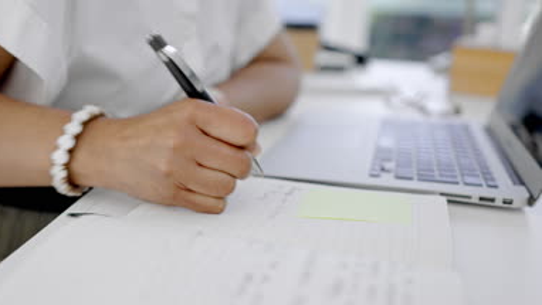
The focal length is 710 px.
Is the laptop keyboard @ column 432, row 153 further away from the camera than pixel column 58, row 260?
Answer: yes
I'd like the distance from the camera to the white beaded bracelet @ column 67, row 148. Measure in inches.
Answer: 18.0 inches
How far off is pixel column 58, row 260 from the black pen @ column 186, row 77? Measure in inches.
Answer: 6.0 inches
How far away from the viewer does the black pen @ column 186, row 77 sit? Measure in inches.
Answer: 17.9 inches
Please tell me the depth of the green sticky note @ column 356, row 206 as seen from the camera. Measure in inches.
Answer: 18.8 inches
